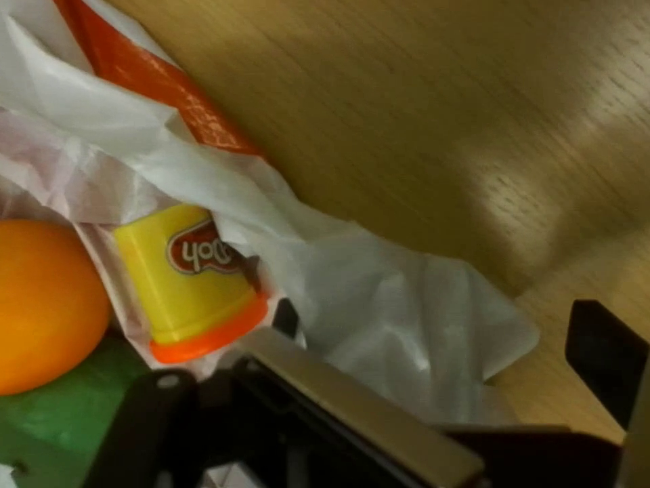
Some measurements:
> Which object lies further away from the lens, the spot at pixel (219, 241) or the spot at pixel (321, 230)? Use a full sentence.
Of the spot at pixel (219, 241) and the spot at pixel (321, 230), the camera is farther from the spot at pixel (219, 241).
> Between the spot at pixel (500, 434) and the spot at pixel (500, 118), which is at greater depth? Use a full sentence.
As for the spot at pixel (500, 434) and the spot at pixel (500, 118), the farther away is the spot at pixel (500, 118).
> How far away from the viewer does the spot at pixel (321, 131) sit? Use a full sentence.
From the lens, the spot at pixel (321, 131) is about 7.3 inches away.
> Checking: how far is the spot at pixel (105, 363) from my camera right now? Use a full sentence.
In camera coordinates, the spot at pixel (105, 363) has a depth of 9.2 inches.
> Checking: how far is the spot at pixel (495, 191) from my camera right now? Use a full sentence.
The camera sees the spot at pixel (495, 191) at a depth of 7.0 inches.
> Using depth, how far is the spot at pixel (321, 230) from the spot at pixel (500, 434)? Use a full sentence.
The Euclidean distance from the spot at pixel (321, 230) to the spot at pixel (500, 434) measures 2.5 inches.
